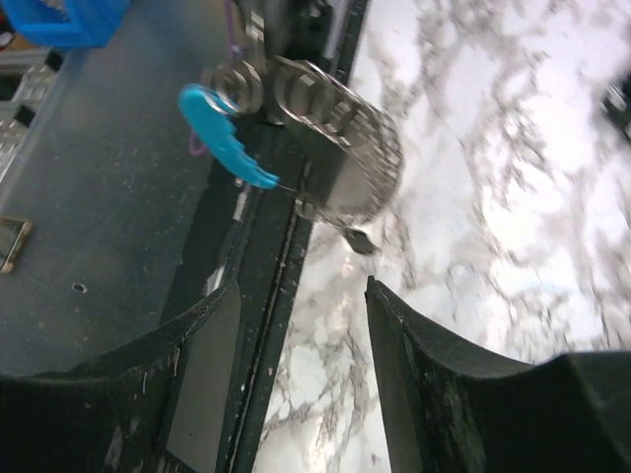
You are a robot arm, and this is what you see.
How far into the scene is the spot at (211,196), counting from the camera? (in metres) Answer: 0.481 metres
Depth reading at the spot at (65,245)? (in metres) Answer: 0.522 metres
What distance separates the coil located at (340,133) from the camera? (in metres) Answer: 0.160 metres
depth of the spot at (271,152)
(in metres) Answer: 0.482 metres
